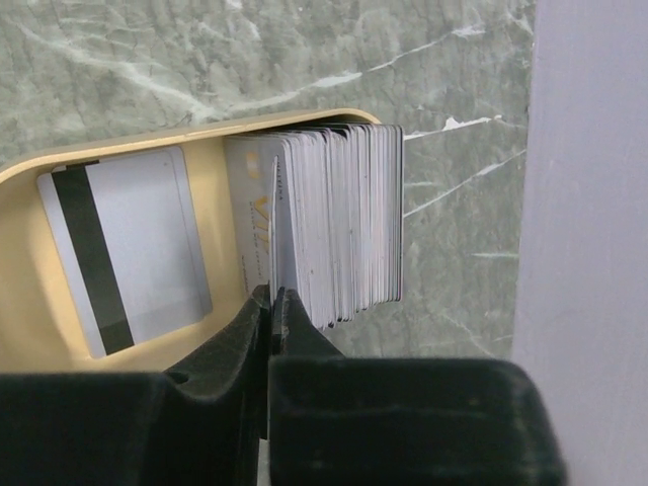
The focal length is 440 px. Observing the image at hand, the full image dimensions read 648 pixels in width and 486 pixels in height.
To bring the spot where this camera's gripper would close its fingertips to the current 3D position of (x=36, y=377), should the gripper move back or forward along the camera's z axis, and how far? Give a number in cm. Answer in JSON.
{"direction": "back", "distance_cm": 11.7}

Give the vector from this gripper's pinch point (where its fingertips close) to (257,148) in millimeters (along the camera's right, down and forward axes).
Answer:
(-12, -57, 33)

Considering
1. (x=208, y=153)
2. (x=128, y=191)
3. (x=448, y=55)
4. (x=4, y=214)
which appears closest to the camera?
(x=4, y=214)

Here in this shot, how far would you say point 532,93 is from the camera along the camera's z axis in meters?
0.35

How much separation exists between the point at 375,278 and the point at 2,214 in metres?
0.16

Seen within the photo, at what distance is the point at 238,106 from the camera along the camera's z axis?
0.21 metres

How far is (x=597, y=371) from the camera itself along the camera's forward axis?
374mm

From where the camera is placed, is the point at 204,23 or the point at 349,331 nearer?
the point at 204,23

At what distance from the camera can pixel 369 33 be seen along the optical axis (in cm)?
24.6

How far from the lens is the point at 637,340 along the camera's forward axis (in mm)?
342

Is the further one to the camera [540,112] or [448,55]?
[540,112]

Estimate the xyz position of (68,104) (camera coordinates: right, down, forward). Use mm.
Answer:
(-102, -55, 168)

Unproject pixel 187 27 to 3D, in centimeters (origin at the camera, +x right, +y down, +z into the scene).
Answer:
(-6.0, -9.4, 18.8)

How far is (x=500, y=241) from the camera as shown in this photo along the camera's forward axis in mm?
374

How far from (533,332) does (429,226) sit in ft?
0.59

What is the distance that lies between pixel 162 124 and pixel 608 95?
0.30 meters

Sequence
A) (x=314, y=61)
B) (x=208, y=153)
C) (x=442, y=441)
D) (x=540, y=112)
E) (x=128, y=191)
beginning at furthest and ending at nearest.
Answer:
(x=540, y=112) → (x=314, y=61) → (x=208, y=153) → (x=128, y=191) → (x=442, y=441)

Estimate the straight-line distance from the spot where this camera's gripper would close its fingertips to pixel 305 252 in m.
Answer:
0.04

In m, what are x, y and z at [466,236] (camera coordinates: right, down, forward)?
(0.108, -0.005, 0.344)

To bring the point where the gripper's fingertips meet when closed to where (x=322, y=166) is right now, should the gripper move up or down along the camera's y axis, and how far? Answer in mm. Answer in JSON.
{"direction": "up", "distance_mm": 49}

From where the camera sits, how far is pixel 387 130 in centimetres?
19.2

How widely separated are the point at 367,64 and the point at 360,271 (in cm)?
12.4

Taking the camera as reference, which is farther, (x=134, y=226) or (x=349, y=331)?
(x=349, y=331)

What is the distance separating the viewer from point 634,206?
31.9 centimetres

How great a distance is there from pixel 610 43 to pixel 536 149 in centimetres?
8.6

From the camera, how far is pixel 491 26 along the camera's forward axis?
0.992 feet

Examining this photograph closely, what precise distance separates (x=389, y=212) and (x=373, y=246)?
0.02 m
